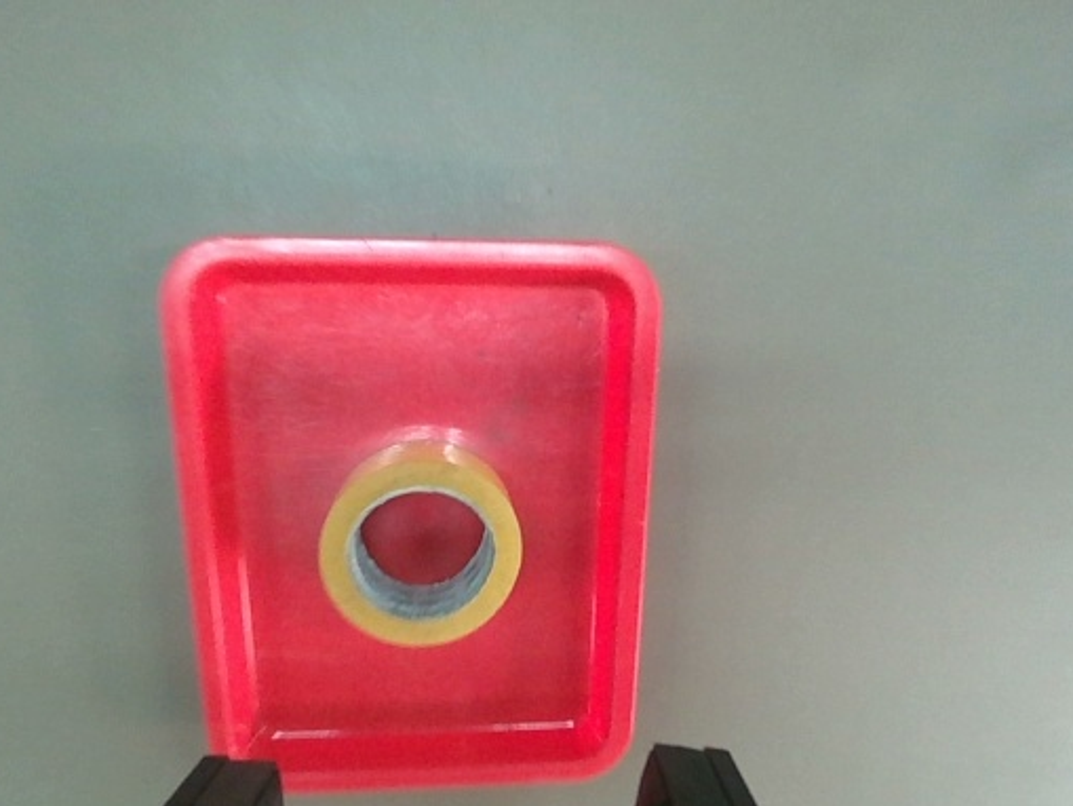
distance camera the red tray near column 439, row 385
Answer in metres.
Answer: 0.48 metres
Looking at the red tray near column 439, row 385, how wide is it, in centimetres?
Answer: 27 centimetres
